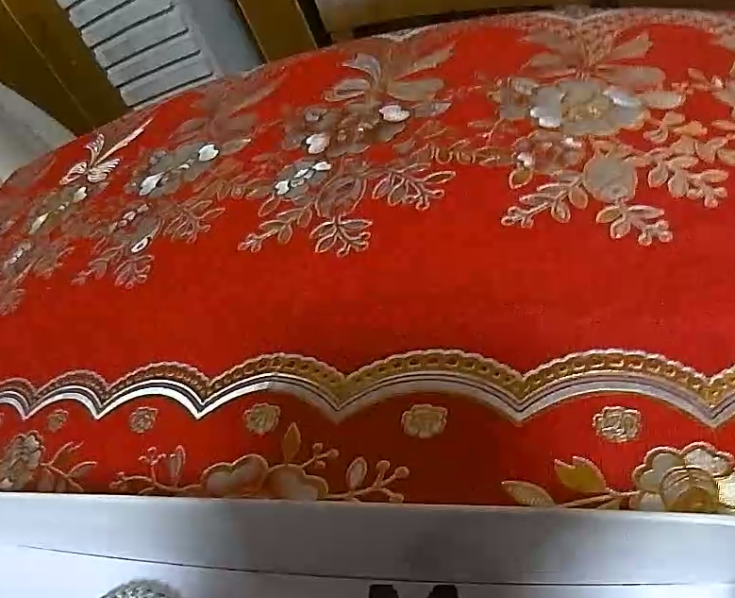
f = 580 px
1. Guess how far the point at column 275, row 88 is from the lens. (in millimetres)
~334 mm
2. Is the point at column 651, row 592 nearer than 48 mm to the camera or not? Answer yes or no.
no
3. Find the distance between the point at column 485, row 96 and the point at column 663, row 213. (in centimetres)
~11.0 cm
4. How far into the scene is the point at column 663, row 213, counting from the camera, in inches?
~7.1 in
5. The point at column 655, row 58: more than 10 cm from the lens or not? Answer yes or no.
yes
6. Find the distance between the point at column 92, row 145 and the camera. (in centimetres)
~39.5 cm
